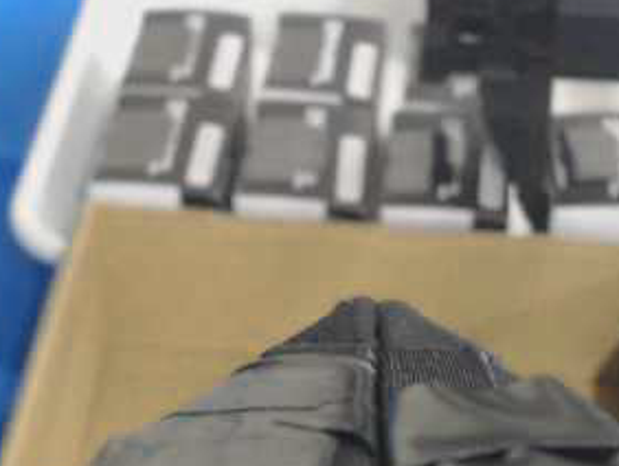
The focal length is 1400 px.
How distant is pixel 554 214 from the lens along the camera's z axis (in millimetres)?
496

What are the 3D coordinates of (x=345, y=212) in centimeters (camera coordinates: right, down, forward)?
(1.3, -0.8, 52.1)

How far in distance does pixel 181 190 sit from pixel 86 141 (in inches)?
3.48

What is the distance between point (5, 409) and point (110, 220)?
3.04 inches

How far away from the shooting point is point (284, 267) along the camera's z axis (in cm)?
50.1

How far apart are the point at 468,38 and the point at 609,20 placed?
67 millimetres

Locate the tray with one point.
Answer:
[93, 60]

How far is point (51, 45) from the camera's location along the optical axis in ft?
2.226

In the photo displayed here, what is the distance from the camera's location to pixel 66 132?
57.9 centimetres

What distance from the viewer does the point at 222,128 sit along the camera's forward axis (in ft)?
1.822

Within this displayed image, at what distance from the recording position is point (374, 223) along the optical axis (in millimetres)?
523

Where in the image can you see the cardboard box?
(378, 282)

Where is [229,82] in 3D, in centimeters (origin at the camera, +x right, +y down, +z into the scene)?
(-3.3, -6.2, 57.8)

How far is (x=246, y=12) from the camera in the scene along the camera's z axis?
0.679m

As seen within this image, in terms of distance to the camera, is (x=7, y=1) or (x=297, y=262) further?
(x=7, y=1)

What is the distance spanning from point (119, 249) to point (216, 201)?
0.147 feet

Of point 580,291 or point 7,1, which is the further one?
point 7,1

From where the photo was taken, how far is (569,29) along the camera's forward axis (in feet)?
1.442
